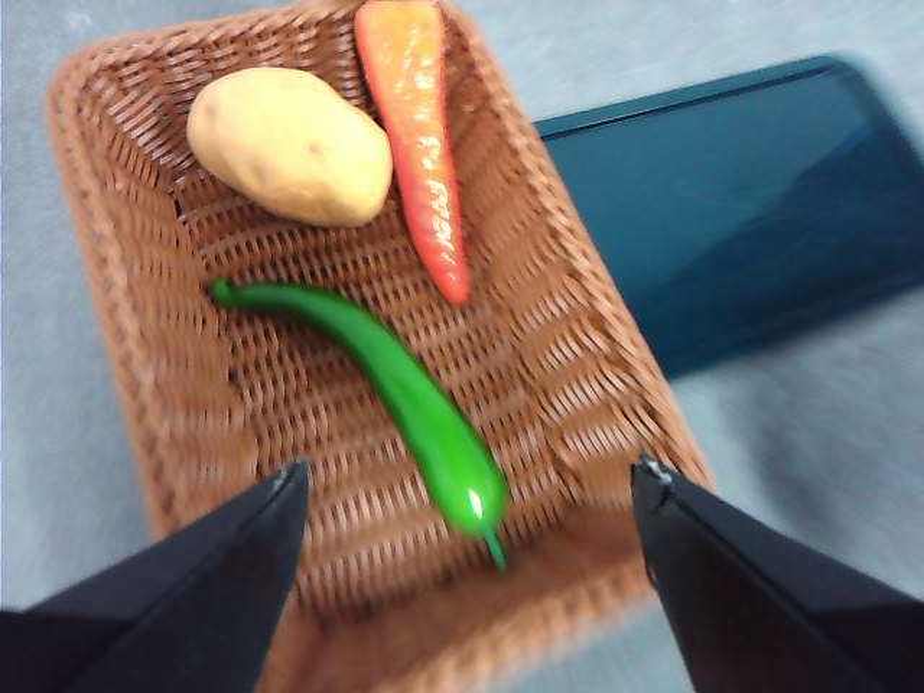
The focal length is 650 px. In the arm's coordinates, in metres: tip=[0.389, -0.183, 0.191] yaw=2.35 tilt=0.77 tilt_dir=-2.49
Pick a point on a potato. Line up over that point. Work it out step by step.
Potato: at (289, 143)
Where the gripper would land: (425, 559)
Gap right in the image ≈ -0.068 m
Gap up in the image ≈ 0.166 m
Image right, in the arm's axes = (cos(yaw), sin(yaw)) = (cos(2.35), sin(2.35)) = (-0.703, 0.711)
Image up, in the arm's axes = (-sin(yaw), cos(yaw)) = (-0.711, -0.703)
Move = gap right * image right + gap up * image up = -0.068 * (-0.703, 0.711) + 0.166 * (-0.711, -0.703) = (-0.070, -0.165) m
Target = tip + move = (0.389, -0.183) + (-0.070, -0.165) = (0.319, -0.348) m
Distance to move = sqrt((-0.070)^2 + (-0.165)^2) = 0.179 m
Lined up already (within 0.02 m)? 0.179 >= 0.02, so no
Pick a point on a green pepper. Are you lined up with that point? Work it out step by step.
Green pepper: at (391, 383)
Where the gripper would land: (425, 559)
Gap right in the image ≈ -0.019 m
Gap up in the image ≈ 0.068 m
Image right, in the arm's axes = (cos(yaw), sin(yaw)) = (cos(2.35), sin(2.35)) = (-0.703, 0.711)
Image up, in the arm's axes = (-sin(yaw), cos(yaw)) = (-0.711, -0.703)
Move = gap right * image right + gap up * image up = -0.019 * (-0.703, 0.711) + 0.068 * (-0.711, -0.703) = (-0.035, -0.061) m
Target = tip + move = (0.389, -0.183) + (-0.035, -0.061) = (0.354, -0.244) m
Distance to move = sqrt((-0.035)^2 + (-0.061)^2) = 0.070 m
Lined up (within 0.02 m)? 0.070 >= 0.02, so no
